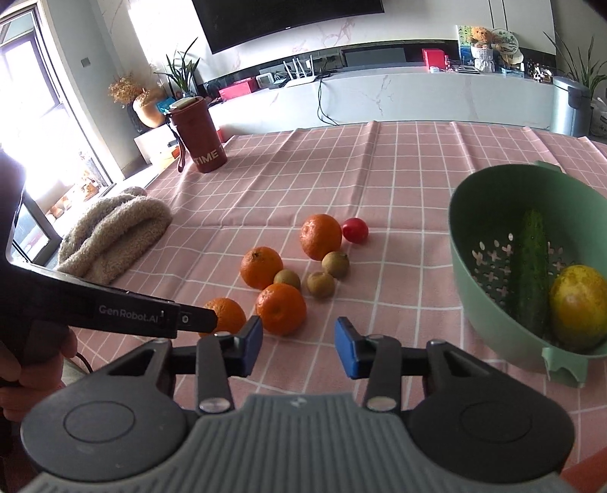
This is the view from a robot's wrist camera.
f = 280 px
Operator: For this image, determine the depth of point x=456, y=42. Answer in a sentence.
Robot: Point x=456, y=42 is at a depth of 1167 millimetres.
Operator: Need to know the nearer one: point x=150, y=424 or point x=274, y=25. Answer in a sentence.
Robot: Weighing point x=150, y=424 against point x=274, y=25 for camera distance, the nearer is point x=150, y=424.
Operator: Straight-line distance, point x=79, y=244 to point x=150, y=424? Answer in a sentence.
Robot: Point x=79, y=244 and point x=150, y=424 are 497 millimetres apart.
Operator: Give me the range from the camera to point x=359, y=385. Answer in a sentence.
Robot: Seen from the camera, point x=359, y=385 lies at a depth of 190 millimetres.
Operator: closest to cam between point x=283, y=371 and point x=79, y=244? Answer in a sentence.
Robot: Comparing how far point x=283, y=371 and point x=79, y=244 are from the camera, the nearer is point x=283, y=371.
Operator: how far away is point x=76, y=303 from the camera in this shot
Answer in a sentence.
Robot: Point x=76, y=303 has a depth from the camera of 95 millimetres.
